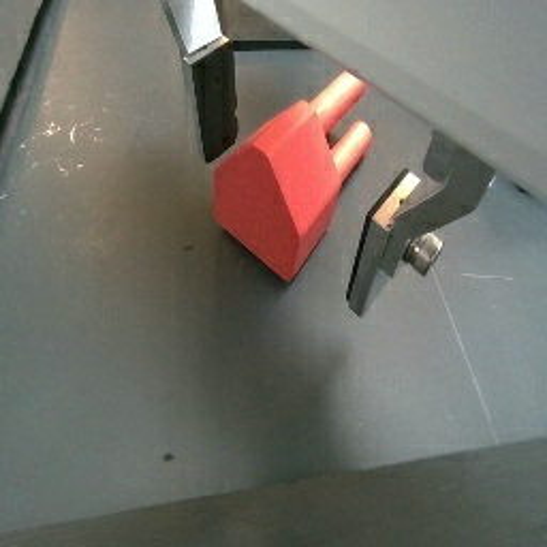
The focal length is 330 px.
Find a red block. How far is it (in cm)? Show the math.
Pixel: (276, 195)
Edge pixels: (255, 134), (338, 191)
Size in pixels = √((338 - 255)² + (191 - 134)²) = 101 px
Physical size ≈ 4.9 cm
Distance from the camera = focal length × physical size / size in pixels = 330 × 4.9 / 101 = 16.0 cm
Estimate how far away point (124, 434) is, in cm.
13.8
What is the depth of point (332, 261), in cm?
18.4
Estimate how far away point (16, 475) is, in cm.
12.9
